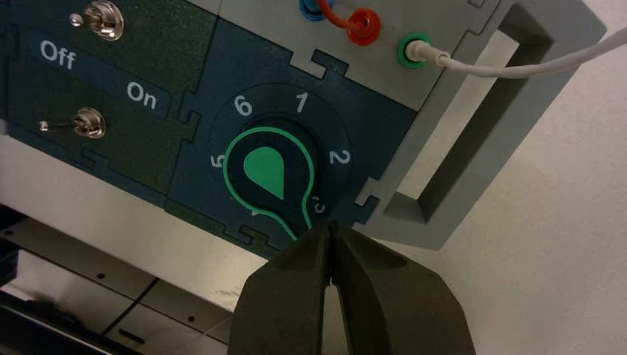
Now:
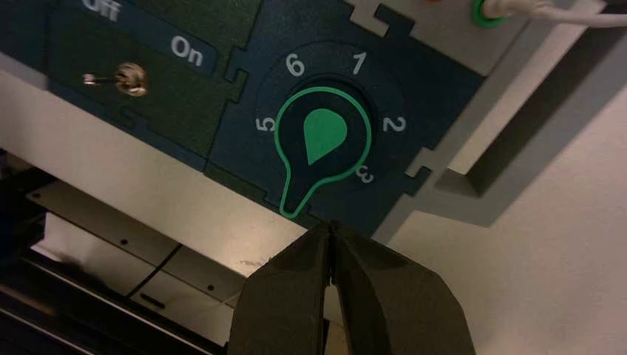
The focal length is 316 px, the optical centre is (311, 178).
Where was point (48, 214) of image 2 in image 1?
[21, 252]
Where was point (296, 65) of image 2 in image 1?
[244, 106]
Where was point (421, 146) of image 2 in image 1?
[367, 177]
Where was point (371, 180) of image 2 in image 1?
[323, 210]
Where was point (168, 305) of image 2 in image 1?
[147, 339]
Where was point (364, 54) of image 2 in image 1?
[305, 94]
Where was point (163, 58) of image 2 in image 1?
[120, 102]
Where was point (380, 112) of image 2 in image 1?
[325, 146]
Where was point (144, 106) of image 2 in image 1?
[103, 147]
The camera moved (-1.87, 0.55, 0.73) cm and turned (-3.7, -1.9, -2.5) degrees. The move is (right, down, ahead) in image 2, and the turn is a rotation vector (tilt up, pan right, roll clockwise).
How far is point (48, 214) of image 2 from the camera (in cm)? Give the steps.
Match in image 1: (21, 252)
Lens distortion: small
Without the rotation = (21, 252) rotated by (3.7, 1.9, 2.5) degrees = (40, 217)
Parallax in x = 40 - 48 = -8 px, too small to triangulate
Depth ≈ 47.0 cm
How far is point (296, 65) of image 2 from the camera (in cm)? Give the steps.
Match in image 1: (244, 106)
Lens distortion: small
Without the rotation = (244, 106) rotated by (3.7, 1.9, 2.5) degrees = (257, 82)
Parallax in x = 257 - 296 = -39 px
Pixels from centre = 257 - 311 = -54 px
Depth = (focal length * move right - pixels from centre * move ahead) / parallax = (316 * (-1.87) - (-54) * 0.73) / (-39) = (-590.92 - (-39.42)) / (-39) = -551.5 / (-39) = 14.1 cm
